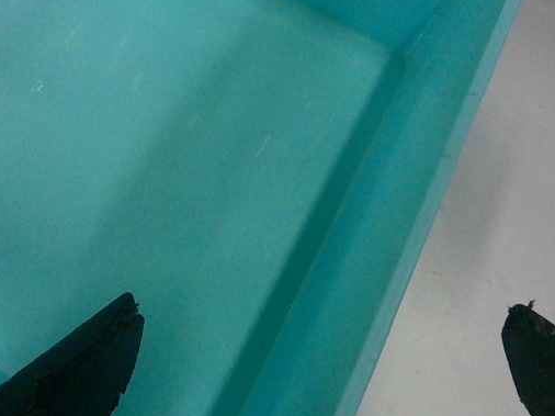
> Can you see whether pixel (42, 382) or pixel (524, 361) is farther from the camera? Tell me briefly.
Farther: pixel (524, 361)
> Can you see whether pixel (69, 347) or pixel (40, 335) is farther from the camera? Tell me briefly.
Farther: pixel (40, 335)
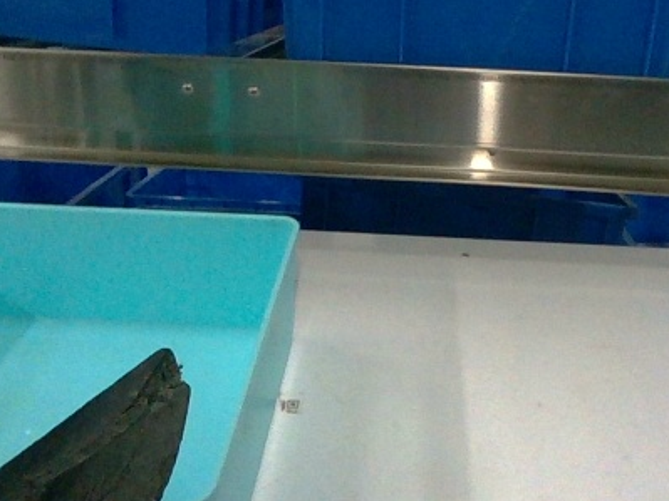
> Can you see whether pixel (123, 470) or pixel (440, 267) is farther from the camera? Tell me briefly.
Farther: pixel (440, 267)
> Can you see whether pixel (9, 498) or pixel (621, 108) is farther from the camera? Tell me briefly.
Farther: pixel (621, 108)
